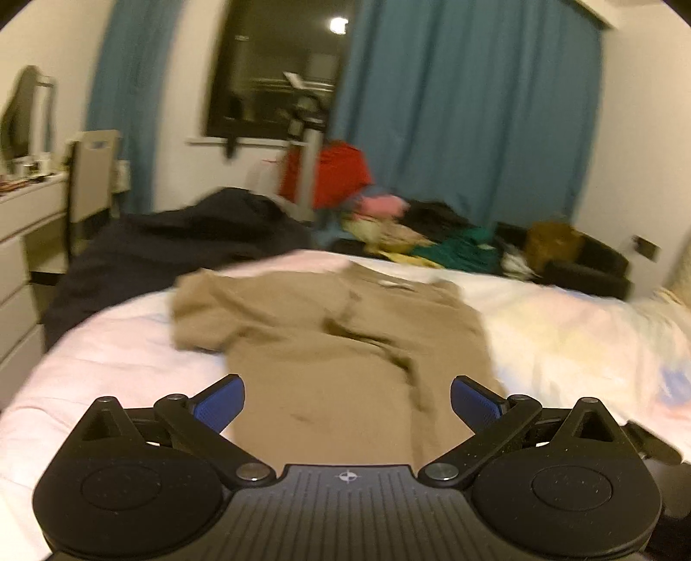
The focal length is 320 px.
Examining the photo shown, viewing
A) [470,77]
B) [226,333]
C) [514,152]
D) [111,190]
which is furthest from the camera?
[514,152]

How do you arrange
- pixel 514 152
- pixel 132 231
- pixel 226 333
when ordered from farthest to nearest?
pixel 514 152 > pixel 132 231 > pixel 226 333

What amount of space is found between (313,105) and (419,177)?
0.72 meters

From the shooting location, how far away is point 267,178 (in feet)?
5.03

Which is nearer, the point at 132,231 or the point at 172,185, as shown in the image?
the point at 132,231

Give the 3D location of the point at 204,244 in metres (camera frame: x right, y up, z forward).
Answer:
(-0.242, 0.098, 0.499)

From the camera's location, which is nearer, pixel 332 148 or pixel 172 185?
pixel 332 148

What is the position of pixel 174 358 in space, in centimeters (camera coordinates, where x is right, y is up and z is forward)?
(-20.5, -6.7, 33.5)

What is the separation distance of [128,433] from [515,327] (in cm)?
61.8

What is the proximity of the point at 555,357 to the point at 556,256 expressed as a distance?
1245 millimetres

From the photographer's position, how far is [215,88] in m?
1.37

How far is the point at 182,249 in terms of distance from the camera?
18.50 inches

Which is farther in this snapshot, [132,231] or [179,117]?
[179,117]

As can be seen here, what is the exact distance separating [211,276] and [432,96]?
1476mm

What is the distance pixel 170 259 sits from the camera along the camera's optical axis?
45.0cm

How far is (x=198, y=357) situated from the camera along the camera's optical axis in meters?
0.35

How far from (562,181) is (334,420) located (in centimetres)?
206.5

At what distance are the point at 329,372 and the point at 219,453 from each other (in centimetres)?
29.3

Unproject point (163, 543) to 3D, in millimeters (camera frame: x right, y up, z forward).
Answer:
(-31, -41, 36)

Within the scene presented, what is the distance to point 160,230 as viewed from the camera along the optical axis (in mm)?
453

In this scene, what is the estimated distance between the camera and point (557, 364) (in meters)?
0.49

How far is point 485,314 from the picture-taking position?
1.856ft

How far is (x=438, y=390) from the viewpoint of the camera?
35.2 centimetres
